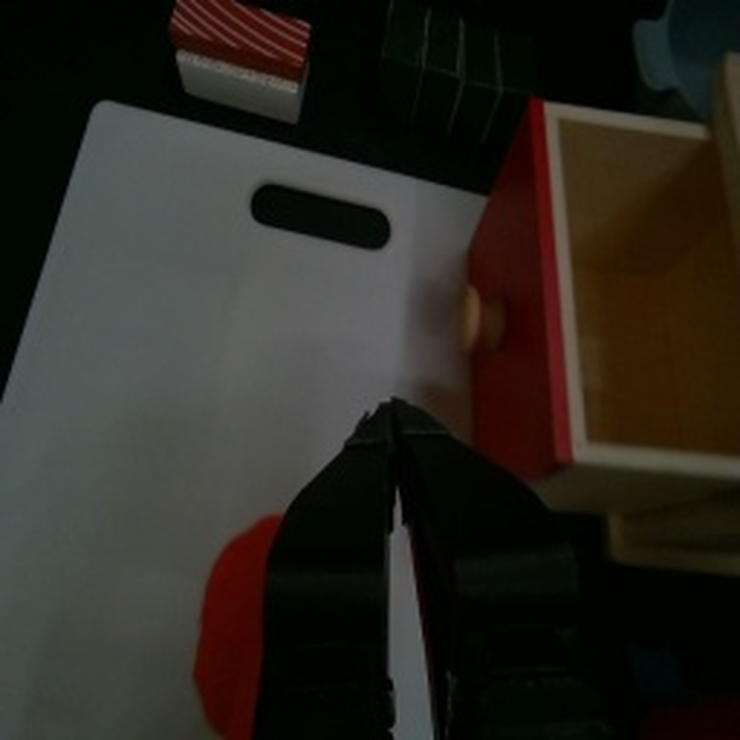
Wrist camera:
[request] Which is more close to camera, the spot at (406, 128) or the spot at (47, 362)?
[reply] the spot at (47, 362)
